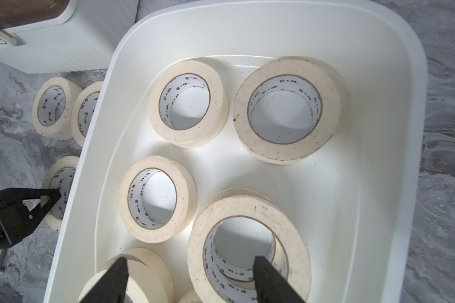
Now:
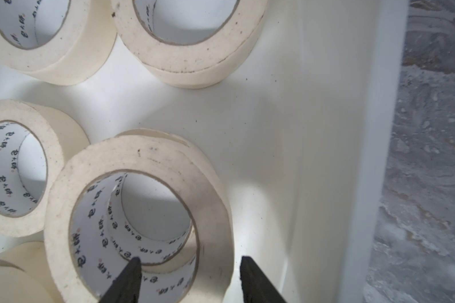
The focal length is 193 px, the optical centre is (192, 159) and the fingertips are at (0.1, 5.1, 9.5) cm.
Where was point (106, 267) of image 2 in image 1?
[215, 275]
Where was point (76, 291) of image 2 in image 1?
[203, 284]
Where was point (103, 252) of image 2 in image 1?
[212, 264]
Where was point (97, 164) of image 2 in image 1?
[228, 210]
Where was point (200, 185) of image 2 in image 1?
[292, 234]
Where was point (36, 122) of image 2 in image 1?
[174, 172]
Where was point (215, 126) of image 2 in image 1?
[289, 191]
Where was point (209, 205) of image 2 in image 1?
[297, 246]
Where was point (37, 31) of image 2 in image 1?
[172, 112]
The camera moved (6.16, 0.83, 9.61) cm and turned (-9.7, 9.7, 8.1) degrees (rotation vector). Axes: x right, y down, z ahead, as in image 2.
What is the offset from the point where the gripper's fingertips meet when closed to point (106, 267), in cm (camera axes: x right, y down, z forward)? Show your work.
Same point in image 1: (215, 275)
Lens distortion: small
Corrected for the turn = (215, 275) rotated by (9.7, -9.7, -8.1) degrees = (194, 232)
Parallax in x = 194 - 106 = 88 px
Pixels from centre = 194 - 192 = 2 px
Depth = (focal length * move right - pixels from centre * move ahead) / parallax = (193 * 6.16 - 2 * 9.61) / 88 = (1188.88 - 19.22) / 88 = 1169.66 / 88 = 13.3 cm
Right of the camera ≈ -5.9 cm
Down from the camera ≈ 7.0 cm
From the fingertips = (right, down, depth) - fingertips = (-5.9, 7.0, 13.3) - (0.1, 5.1, 9.5) = (-6.0, 1.9, 3.8) cm
Would the fingertips close on that exact spot? no
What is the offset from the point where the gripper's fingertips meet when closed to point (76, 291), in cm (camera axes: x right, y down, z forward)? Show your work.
Same point in image 1: (203, 284)
Lens distortion: small
Corrected for the turn = (203, 284) rotated by (9.7, -9.7, -8.1) degrees = (185, 241)
Parallax in x = 185 - 76 = 109 px
Pixels from centre = 185 - 192 = -7 px
Depth = (focal length * move right - pixels from centre * move ahead) / parallax = (193 * 6.16 - (-7) * 9.61) / 109 = (1188.88 - (-67.27)) / 109 = 1256.15 / 109 = 11.5 cm
Right of the camera ≈ -6.9 cm
Down from the camera ≈ 7.3 cm
From the fingertips = (right, down, depth) - fingertips = (-6.9, 7.3, 11.5) - (0.1, 5.1, 9.5) = (-7.0, 2.2, 2.0) cm
Would the fingertips close on that exact spot? no
